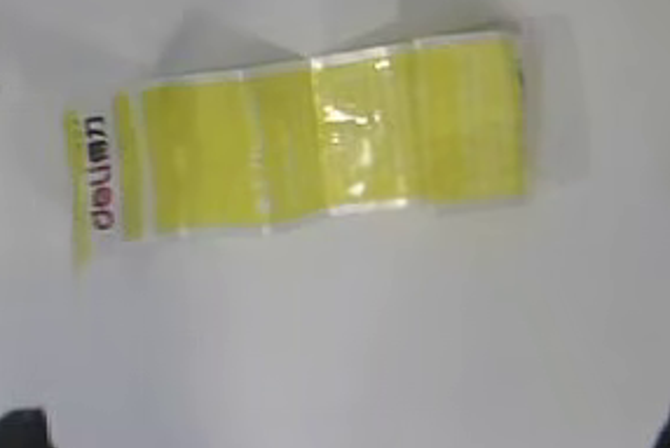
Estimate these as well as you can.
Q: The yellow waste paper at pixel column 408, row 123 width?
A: 36 mm
